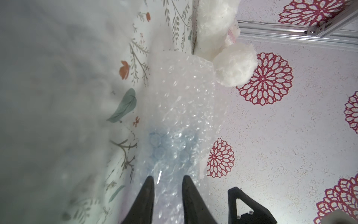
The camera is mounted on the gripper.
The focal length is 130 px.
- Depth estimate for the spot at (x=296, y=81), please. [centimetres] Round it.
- Looks like 49 centimetres.
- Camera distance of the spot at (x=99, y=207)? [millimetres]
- Approximately 88 millimetres.
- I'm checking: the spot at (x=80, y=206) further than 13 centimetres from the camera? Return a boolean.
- False
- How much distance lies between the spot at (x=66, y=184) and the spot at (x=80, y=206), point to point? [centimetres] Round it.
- ~2 centimetres
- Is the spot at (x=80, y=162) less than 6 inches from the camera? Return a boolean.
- True
